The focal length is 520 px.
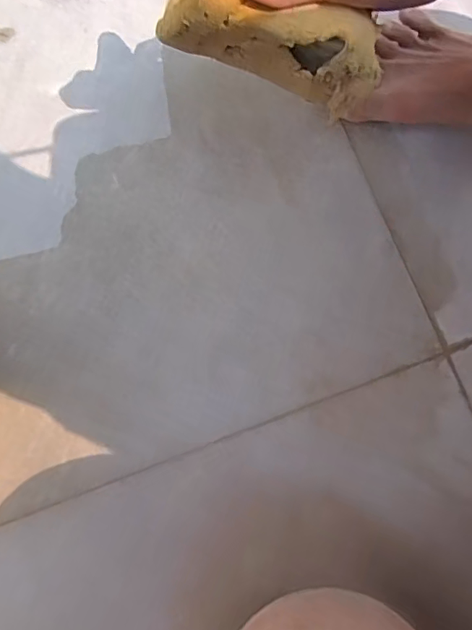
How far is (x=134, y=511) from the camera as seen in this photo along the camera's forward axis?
43.7 cm

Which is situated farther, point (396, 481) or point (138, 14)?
point (138, 14)

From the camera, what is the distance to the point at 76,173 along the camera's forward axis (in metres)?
0.469

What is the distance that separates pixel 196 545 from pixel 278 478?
0.268 feet

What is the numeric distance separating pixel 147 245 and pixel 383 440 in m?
0.254

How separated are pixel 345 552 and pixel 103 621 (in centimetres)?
19.3

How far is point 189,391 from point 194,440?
1.53 inches

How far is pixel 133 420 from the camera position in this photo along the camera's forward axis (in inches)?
17.56

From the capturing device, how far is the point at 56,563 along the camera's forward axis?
436 millimetres

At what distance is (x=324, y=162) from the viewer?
45.7 centimetres

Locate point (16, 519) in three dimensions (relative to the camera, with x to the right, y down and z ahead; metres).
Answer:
(-0.174, 0.162, 0.438)

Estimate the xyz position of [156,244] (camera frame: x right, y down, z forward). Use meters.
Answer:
(-0.069, -0.062, 0.455)

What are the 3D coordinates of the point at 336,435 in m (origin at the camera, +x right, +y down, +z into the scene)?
(0.081, 0.096, 0.432)

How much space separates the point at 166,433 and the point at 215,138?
0.261 m

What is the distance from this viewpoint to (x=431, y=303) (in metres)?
0.443

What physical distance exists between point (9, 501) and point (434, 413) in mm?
349

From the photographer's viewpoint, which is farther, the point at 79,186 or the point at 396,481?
the point at 79,186

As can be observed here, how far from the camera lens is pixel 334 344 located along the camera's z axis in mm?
442

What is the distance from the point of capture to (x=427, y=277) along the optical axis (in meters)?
0.447

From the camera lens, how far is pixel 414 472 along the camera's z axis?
42.3 centimetres
